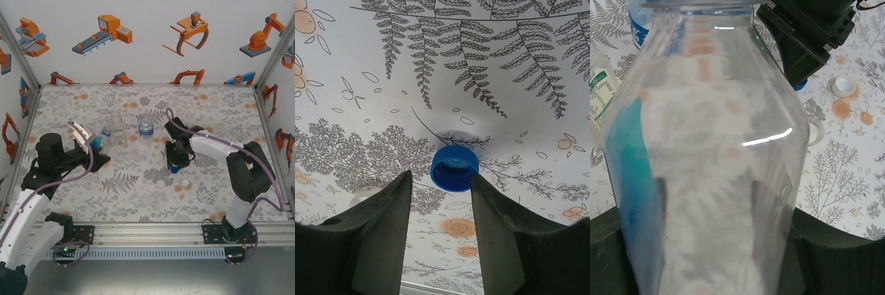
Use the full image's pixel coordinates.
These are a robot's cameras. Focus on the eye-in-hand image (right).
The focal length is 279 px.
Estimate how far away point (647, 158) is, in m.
0.065
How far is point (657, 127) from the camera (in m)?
0.065
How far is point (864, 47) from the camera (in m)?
0.460
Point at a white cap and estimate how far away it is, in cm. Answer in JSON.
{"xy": [845, 86], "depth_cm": 42.3}
